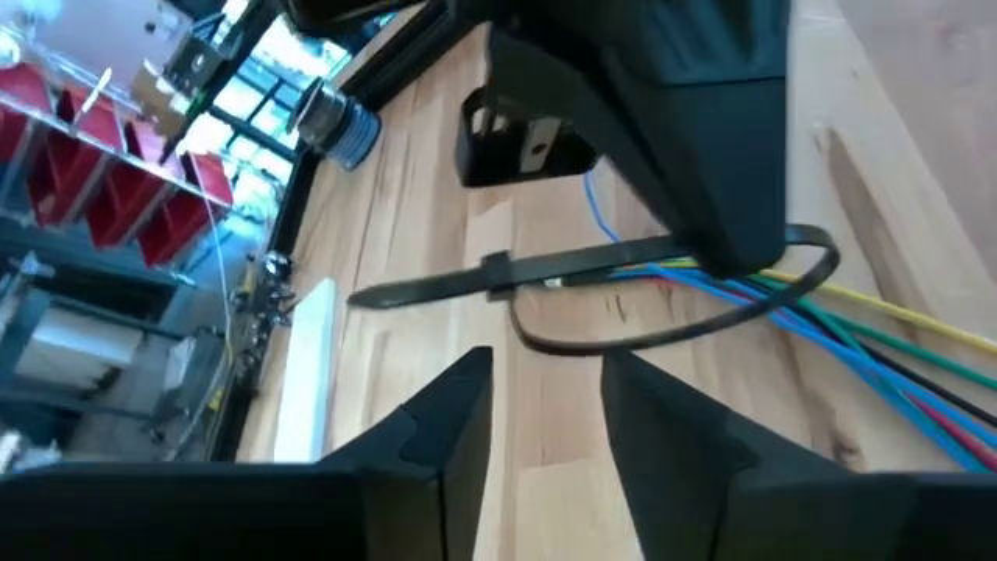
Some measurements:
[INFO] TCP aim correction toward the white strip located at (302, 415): left 15.6 centimetres; down 15.7 centimetres
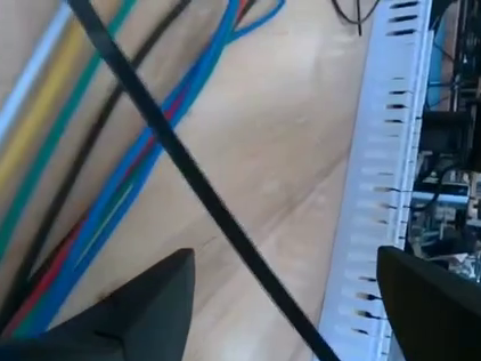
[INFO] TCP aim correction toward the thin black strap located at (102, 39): left 4.8 centimetres; up 6.2 centimetres
